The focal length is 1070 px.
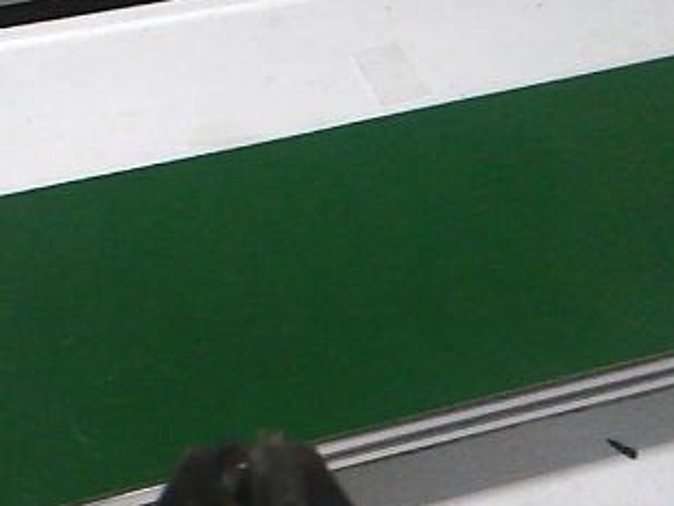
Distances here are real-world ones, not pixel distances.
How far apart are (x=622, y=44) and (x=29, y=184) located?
34.1cm

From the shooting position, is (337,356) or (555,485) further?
(555,485)

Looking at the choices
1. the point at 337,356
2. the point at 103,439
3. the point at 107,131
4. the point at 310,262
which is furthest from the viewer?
the point at 107,131

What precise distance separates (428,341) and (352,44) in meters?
0.26

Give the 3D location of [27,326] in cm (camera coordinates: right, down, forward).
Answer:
(-11.7, 2.8, 39.7)

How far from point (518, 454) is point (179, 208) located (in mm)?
175

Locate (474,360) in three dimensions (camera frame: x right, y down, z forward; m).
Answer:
(0.050, 0.040, 0.398)

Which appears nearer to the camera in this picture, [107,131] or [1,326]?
[1,326]

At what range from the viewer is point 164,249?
0.42m

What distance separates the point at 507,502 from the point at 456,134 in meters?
0.16

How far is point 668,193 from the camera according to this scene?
1.494 ft

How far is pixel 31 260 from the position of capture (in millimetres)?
417

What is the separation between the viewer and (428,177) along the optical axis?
1.496ft

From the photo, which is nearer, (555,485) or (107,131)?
(555,485)

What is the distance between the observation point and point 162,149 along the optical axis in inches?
21.91

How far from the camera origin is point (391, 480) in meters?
0.44

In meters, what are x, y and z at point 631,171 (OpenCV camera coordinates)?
(0.123, -0.034, 0.463)

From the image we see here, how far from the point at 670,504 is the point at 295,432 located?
16.8 centimetres

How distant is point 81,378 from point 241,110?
0.23m

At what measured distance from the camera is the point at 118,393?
38.0 centimetres

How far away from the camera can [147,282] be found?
41.3 centimetres

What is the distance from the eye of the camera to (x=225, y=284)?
0.41 m

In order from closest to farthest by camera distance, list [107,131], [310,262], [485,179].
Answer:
[310,262], [485,179], [107,131]
